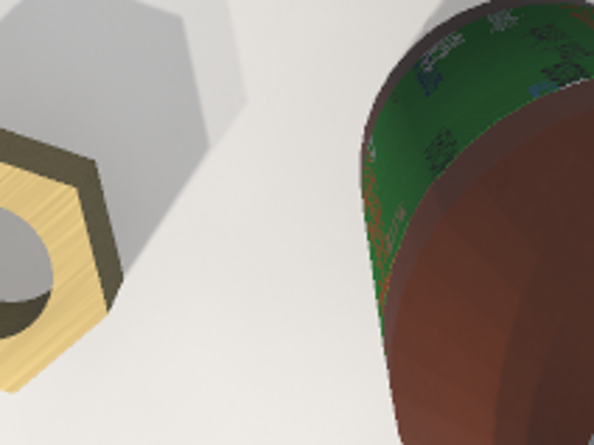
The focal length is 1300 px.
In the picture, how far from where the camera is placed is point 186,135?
0.755 feet

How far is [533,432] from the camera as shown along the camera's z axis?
0.121 meters

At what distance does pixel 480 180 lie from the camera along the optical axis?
0.134 meters

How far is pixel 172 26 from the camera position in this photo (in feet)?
0.739
